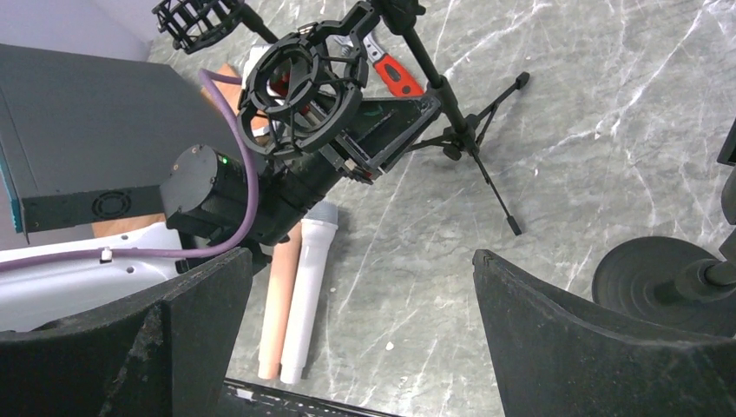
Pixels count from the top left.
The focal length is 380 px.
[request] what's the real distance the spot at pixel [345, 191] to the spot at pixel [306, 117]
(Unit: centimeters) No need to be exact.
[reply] 30 cm.
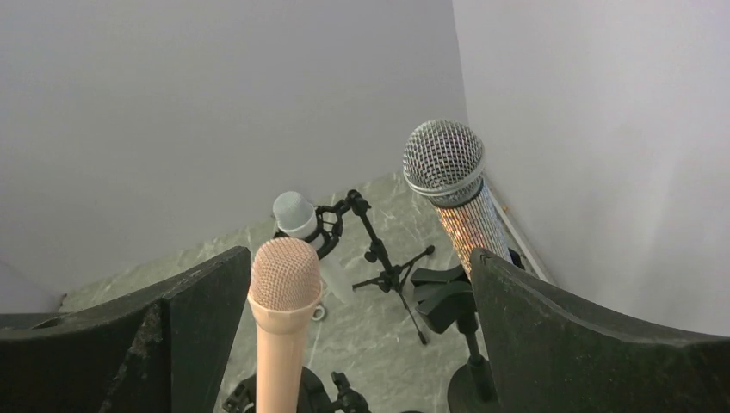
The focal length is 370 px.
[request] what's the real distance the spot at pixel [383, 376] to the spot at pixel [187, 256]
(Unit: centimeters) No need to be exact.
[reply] 62 cm.
